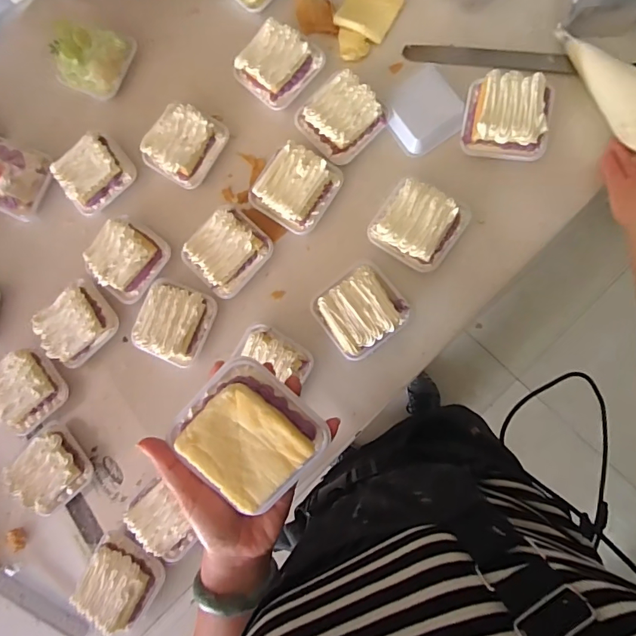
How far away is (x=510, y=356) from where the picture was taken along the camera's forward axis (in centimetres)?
154.1

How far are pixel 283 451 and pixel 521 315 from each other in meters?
1.381

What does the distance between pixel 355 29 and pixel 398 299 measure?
0.365 meters

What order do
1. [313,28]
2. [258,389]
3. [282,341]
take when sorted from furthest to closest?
[313,28], [282,341], [258,389]

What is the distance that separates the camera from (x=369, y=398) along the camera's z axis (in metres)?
0.552

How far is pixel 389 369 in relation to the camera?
1.828ft

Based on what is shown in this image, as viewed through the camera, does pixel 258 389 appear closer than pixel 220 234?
Yes

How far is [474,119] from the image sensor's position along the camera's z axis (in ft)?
1.806

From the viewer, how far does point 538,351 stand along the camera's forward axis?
4.853 feet

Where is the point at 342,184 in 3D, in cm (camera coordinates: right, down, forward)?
(3.2, -17.4, 59.7)

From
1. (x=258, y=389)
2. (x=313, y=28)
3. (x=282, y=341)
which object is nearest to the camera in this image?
(x=258, y=389)

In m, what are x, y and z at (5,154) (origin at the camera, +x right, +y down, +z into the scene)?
(-0.424, -0.221, 0.624)

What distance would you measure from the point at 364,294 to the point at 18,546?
22.54 inches

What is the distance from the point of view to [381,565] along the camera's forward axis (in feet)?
0.933

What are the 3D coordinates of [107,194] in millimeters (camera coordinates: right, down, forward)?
(-291, -170, 636)

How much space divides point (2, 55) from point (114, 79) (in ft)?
0.760

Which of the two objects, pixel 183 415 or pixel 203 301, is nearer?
pixel 183 415

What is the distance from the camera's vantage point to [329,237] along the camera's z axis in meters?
0.600

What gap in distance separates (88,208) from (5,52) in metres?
0.329

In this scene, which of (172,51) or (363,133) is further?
(172,51)

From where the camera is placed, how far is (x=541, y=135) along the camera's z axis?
0.528 m

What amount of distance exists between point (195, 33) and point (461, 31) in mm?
373

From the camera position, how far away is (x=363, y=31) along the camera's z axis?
1.977ft
